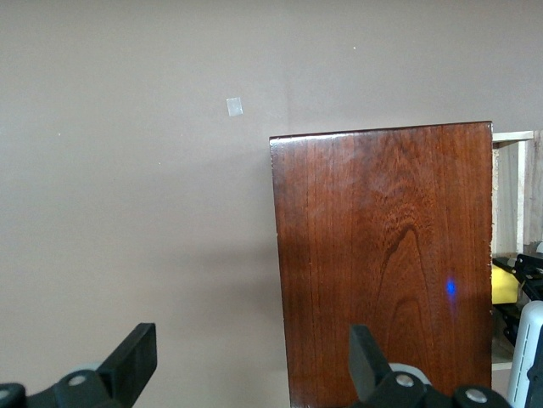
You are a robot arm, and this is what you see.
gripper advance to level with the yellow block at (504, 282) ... 0.267 m
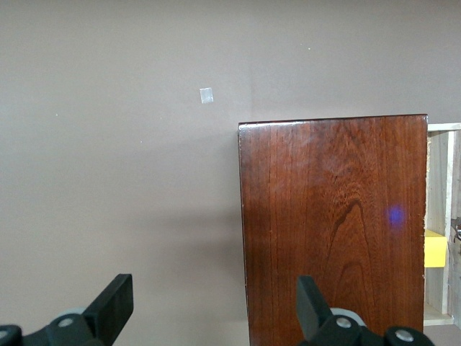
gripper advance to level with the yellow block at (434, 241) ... 0.263 m
